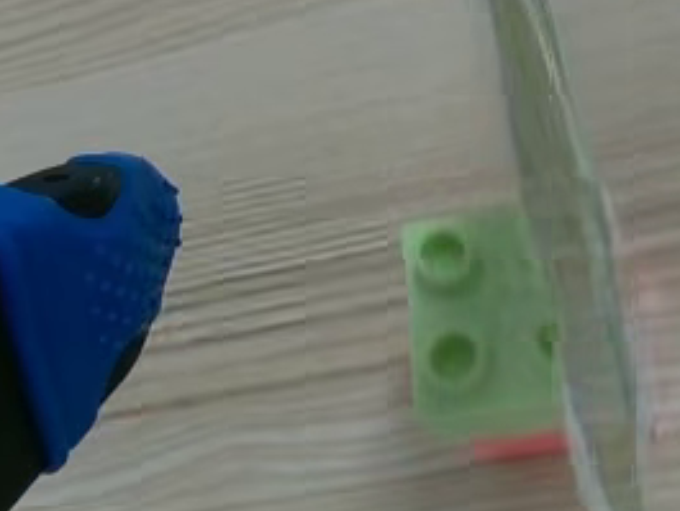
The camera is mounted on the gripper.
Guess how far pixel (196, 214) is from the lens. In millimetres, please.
232

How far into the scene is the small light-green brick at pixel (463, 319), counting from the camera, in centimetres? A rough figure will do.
15

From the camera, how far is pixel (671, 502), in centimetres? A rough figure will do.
17

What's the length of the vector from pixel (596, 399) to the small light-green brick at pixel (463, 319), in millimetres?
23

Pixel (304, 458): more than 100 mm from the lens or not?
Yes

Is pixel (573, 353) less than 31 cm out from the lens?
Yes

